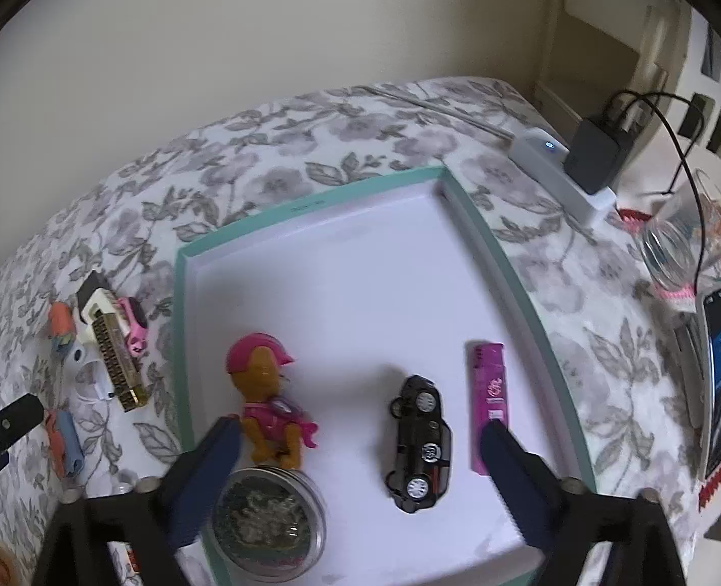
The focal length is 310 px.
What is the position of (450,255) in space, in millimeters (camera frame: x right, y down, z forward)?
(67, -29, 225)

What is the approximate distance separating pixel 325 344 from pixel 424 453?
9.6cm

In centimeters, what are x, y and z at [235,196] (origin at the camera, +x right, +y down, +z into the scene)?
(-12.4, -10.0, 28.8)

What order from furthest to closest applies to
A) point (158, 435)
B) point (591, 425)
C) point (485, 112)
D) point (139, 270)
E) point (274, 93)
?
1. point (274, 93)
2. point (485, 112)
3. point (139, 270)
4. point (158, 435)
5. point (591, 425)

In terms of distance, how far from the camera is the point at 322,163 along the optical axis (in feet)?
0.966

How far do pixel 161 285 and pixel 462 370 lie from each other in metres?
0.265

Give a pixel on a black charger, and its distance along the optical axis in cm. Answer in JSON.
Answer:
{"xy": [589, 162], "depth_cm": 19.4}

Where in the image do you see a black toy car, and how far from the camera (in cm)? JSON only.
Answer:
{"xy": [422, 446], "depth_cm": 13.7}

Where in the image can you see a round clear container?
(271, 524)

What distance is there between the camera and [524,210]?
24.4 cm

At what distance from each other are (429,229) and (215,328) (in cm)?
18.1

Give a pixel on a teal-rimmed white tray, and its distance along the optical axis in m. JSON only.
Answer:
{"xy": [473, 217], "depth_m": 0.214}

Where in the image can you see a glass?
[680, 238]

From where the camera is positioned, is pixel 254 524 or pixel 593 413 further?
pixel 593 413

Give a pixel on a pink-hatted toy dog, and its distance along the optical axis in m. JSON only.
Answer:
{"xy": [271, 394], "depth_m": 0.164}

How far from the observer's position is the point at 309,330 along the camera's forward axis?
0.207 m

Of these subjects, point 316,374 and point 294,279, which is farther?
point 294,279

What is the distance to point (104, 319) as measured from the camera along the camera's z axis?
0.185 m

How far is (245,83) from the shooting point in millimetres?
359

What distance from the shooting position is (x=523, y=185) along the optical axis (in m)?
0.259

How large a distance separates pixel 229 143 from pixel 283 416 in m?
0.349

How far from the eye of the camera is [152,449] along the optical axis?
178 mm

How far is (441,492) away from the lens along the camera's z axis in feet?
0.424
